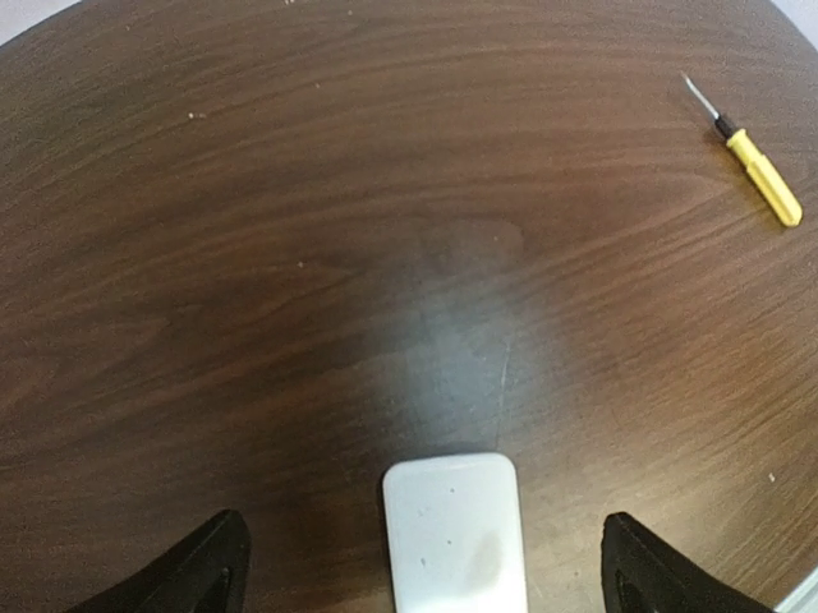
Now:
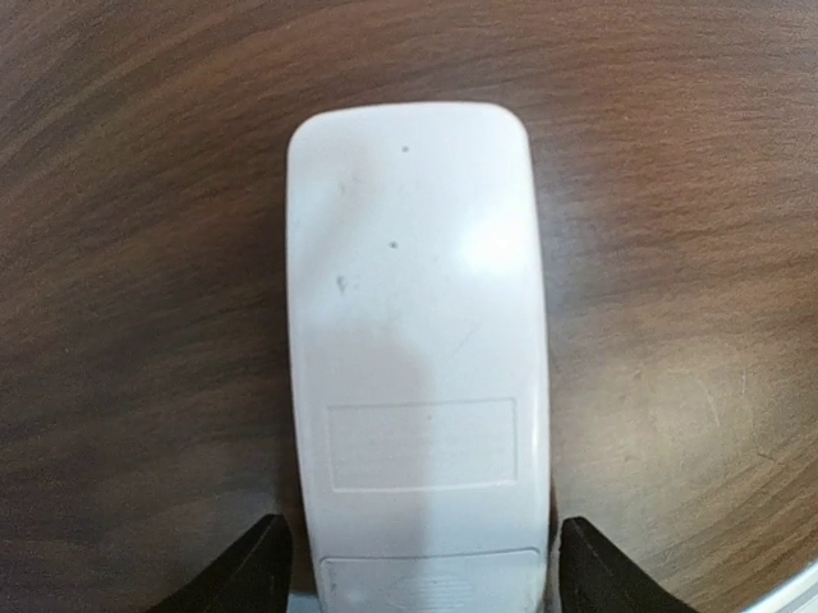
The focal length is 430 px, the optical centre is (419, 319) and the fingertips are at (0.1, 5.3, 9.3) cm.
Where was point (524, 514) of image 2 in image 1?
out of view
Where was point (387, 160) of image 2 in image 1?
[443, 497]
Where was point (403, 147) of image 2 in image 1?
[451, 489]
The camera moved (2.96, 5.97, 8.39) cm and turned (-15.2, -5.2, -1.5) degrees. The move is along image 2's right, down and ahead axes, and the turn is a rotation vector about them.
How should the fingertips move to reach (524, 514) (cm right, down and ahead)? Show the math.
In image 1: out of view, so can't triangulate
Depth ≈ 8.2 cm
Right of the camera ≈ 2.2 cm
Down from the camera ≈ 4.1 cm
Offset = (right, down, depth) − fingertips = (2.2, 4.1, 8.2) − (0.1, 5.3, 9.3) = (2.1, -1.2, -1.1) cm
Between the fingers? maybe
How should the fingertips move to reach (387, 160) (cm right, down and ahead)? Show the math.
In image 1: (443, 497)
Lens distortion: too large to triangulate
Depth ≈ 8.6 cm
Right of the camera ≈ -0.7 cm
Down from the camera ≈ -3.3 cm
Offset = (right, down, depth) − fingertips = (-0.7, -3.3, 8.6) − (0.1, 5.3, 9.3) = (-0.8, -8.6, -0.7) cm
Between the fingers? no
